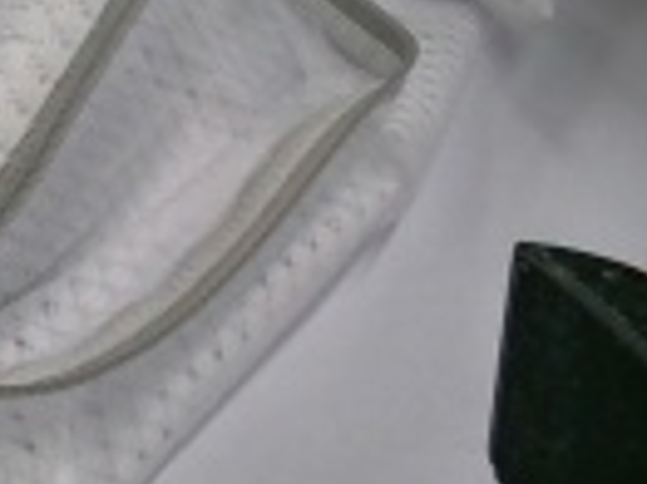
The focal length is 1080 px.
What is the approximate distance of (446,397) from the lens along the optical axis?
0.797ft

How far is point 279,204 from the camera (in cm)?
23.3

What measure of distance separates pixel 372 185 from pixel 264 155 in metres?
0.029

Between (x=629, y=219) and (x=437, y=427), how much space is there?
3.78 inches

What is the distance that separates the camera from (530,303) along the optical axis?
10.6 cm

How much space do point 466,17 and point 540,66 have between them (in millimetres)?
25

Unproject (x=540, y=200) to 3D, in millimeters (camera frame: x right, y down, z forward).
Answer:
(53, -10, 287)

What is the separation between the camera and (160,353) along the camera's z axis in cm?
20.8

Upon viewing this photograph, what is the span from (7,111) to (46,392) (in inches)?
2.45

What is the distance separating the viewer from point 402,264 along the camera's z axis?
25.3 centimetres

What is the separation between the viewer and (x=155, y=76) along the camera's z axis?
9.32 inches

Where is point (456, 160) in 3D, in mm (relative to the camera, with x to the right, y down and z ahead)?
(31, -20, 277)

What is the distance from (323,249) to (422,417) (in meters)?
0.042

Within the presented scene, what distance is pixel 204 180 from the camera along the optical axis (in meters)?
0.232

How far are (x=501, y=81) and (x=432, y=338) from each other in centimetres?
8.4

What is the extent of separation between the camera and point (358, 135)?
0.856 ft

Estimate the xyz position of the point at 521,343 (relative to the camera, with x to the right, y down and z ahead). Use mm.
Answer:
(18, 10, 107)

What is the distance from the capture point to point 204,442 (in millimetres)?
205
